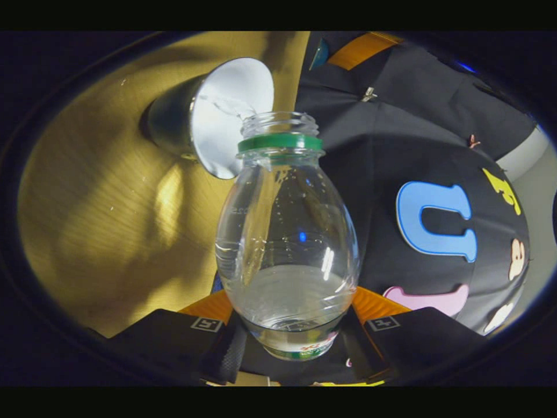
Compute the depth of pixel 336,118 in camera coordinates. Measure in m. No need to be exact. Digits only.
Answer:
0.42
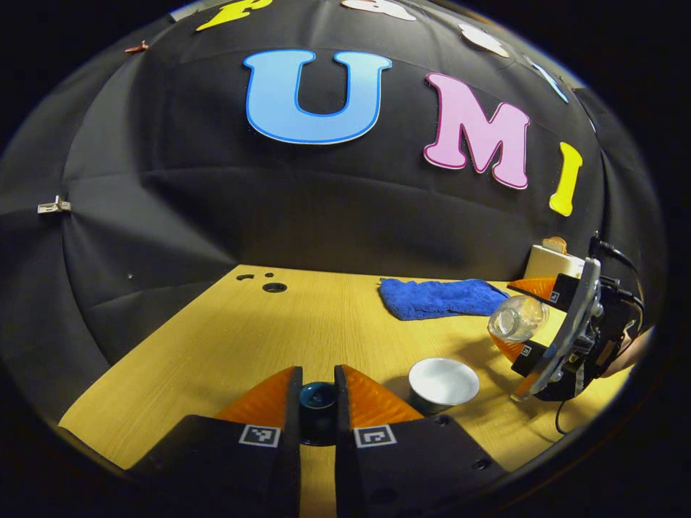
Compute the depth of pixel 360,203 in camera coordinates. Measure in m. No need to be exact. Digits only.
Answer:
0.49
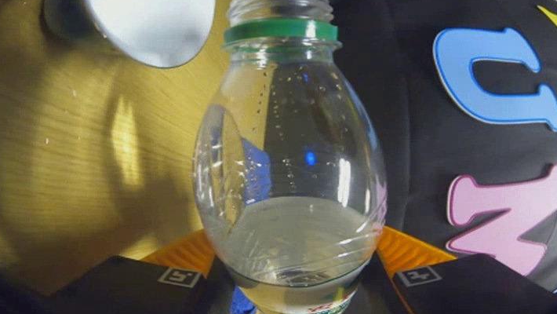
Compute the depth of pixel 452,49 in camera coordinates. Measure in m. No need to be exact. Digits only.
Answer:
0.32
